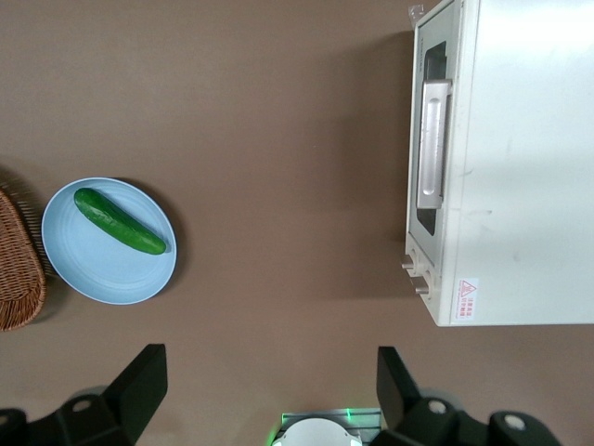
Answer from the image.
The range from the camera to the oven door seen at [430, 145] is 37.3 cm.
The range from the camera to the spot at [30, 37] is 52.0 cm.
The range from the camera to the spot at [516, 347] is 66.8 cm.
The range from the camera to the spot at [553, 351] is 66.9 cm.
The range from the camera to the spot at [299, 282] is 63.7 cm.
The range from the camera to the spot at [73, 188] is 57.2 cm.
